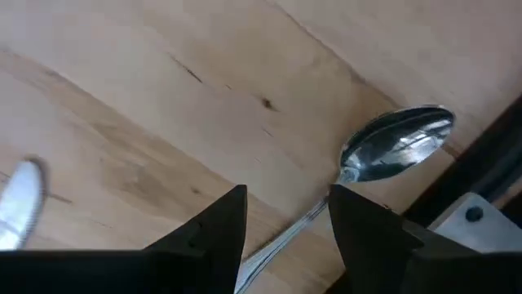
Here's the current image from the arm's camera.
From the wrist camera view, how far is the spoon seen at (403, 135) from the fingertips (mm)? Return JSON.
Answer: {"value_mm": 67}
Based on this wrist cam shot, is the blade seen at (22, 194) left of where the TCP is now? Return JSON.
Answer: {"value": true}
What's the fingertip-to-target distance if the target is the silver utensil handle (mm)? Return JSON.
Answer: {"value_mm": 88}
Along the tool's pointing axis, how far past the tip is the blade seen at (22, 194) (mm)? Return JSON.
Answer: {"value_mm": 32}
